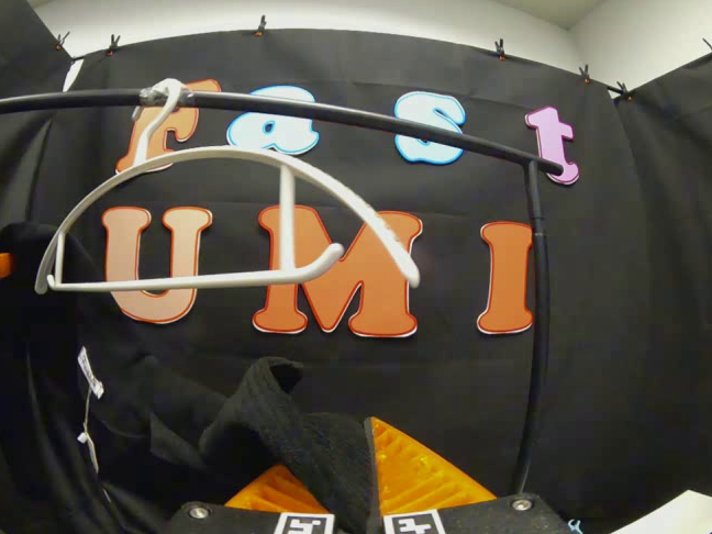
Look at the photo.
From the camera's point of view, is the point at column 646, row 262 or the point at column 496, row 2 farther away?
Farther: the point at column 496, row 2
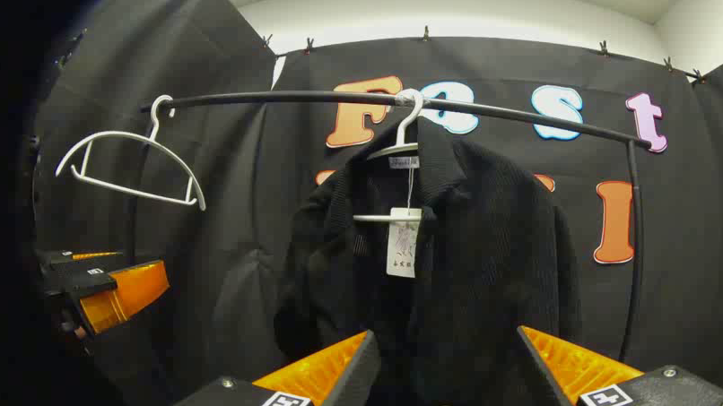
From the camera's point of view, is the point at column 378, row 145 or the point at column 441, row 207 farther away?
Farther: the point at column 378, row 145
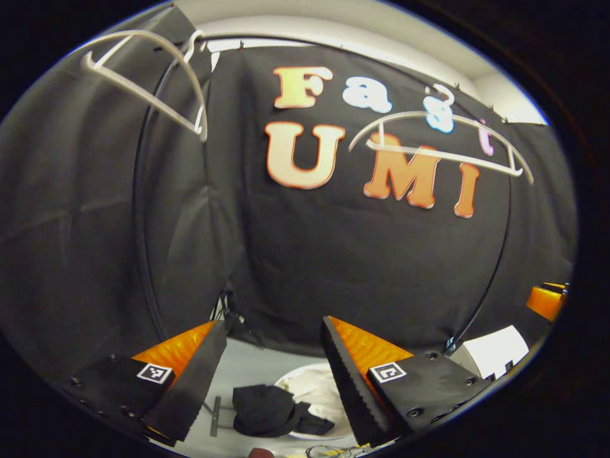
From the camera's point of view, is the point at column 276, row 332 or the point at column 264, row 114 farther away?
Farther: the point at column 276, row 332
